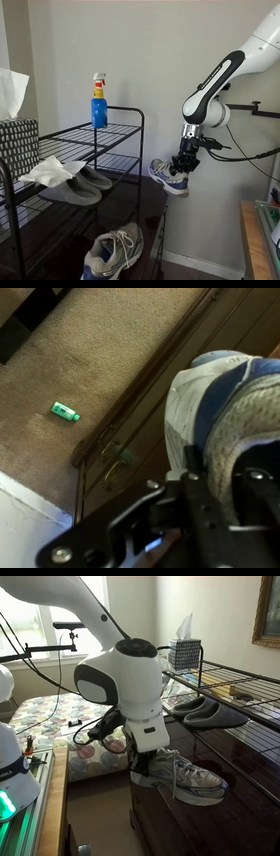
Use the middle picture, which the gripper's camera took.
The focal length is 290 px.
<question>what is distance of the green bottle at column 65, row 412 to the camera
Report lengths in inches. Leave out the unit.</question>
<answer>41.4</answer>
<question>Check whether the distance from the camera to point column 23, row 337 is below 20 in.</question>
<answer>no</answer>
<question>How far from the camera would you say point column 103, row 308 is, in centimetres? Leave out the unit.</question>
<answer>101.6</answer>
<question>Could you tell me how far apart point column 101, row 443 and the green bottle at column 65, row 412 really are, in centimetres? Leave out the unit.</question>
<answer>23.1</answer>
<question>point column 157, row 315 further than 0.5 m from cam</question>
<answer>yes</answer>
